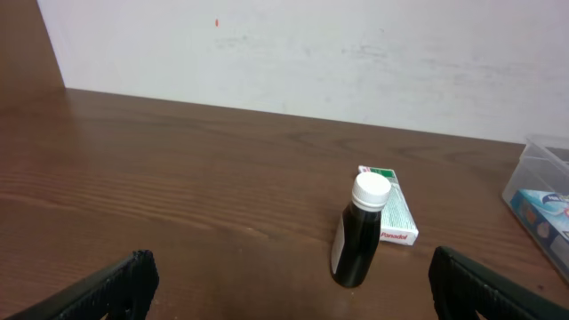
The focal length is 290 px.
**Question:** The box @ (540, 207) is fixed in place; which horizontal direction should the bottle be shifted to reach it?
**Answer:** right

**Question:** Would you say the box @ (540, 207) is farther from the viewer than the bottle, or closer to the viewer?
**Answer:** farther

